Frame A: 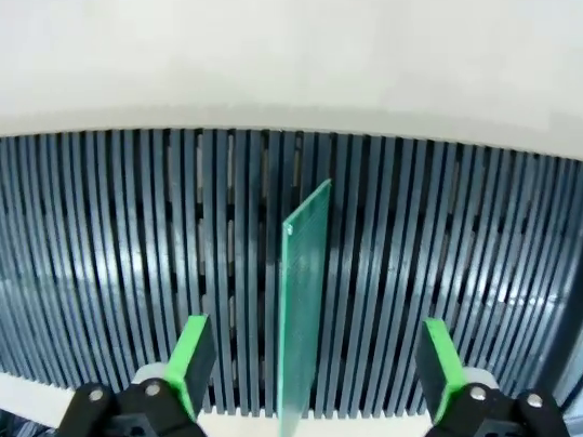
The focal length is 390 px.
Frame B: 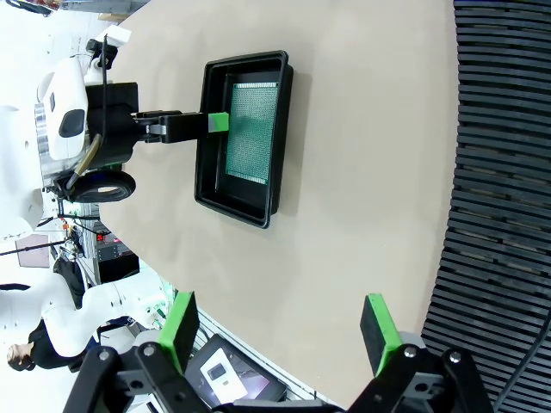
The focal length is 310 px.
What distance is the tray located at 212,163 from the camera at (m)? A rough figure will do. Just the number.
0.41
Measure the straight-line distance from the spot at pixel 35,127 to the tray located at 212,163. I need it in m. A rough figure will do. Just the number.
0.24
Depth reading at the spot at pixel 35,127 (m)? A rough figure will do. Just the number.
0.21
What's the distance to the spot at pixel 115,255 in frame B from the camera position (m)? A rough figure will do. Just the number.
1.88
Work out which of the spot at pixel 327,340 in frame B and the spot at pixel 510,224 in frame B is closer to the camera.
spot at pixel 510,224 in frame B
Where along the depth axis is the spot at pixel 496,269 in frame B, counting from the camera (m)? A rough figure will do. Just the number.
0.18
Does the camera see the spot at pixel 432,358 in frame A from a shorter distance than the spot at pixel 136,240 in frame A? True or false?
True
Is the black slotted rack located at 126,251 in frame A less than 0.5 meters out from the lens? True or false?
True
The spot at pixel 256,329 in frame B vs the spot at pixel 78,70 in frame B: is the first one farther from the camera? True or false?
True
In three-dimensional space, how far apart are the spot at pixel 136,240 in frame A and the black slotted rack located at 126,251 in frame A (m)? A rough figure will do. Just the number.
0.01
